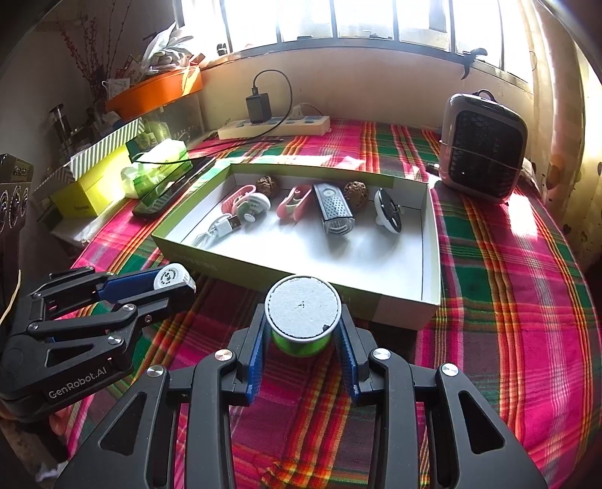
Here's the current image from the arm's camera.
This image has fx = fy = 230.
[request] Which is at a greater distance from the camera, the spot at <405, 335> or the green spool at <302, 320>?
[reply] the spot at <405, 335>
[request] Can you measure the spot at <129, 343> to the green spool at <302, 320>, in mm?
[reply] 81 millimetres
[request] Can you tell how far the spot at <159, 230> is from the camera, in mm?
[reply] 195 millimetres
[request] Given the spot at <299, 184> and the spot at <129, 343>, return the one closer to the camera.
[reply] the spot at <129, 343>
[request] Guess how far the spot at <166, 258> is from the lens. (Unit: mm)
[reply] 207 millimetres
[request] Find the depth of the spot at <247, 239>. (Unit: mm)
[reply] 223 millimetres
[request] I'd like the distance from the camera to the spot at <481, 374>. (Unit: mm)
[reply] 108 millimetres
